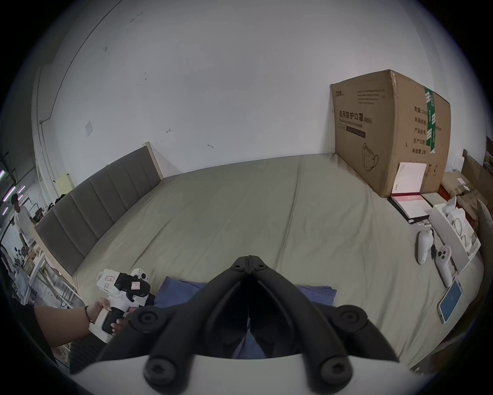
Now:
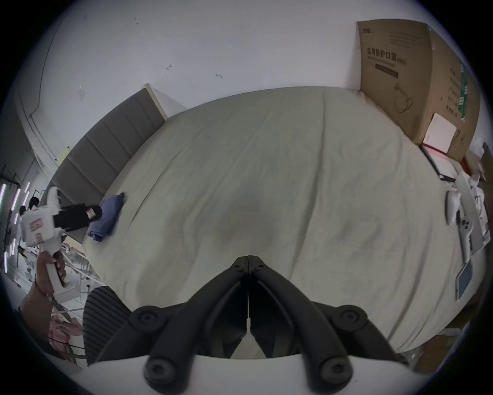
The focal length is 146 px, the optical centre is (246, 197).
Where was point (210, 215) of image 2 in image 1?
[192, 279]
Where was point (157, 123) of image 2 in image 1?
[153, 181]
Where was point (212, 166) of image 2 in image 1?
[197, 237]
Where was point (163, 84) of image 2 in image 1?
[162, 146]
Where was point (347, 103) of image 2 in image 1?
[320, 171]
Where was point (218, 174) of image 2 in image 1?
[200, 245]
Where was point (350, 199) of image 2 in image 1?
[306, 268]
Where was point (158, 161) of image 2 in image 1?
[152, 223]
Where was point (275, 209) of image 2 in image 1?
hidden
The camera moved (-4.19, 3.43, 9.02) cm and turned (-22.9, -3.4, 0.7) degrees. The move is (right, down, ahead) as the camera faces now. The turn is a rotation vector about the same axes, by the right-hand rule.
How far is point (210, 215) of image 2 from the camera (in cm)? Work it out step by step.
In image 1: (192, 279)
Lens distortion: too large to triangulate
Depth ≈ 30.6 cm
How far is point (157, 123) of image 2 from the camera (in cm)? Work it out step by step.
In image 1: (153, 181)
Lens distortion: too large to triangulate
Depth ≈ 93.0 cm
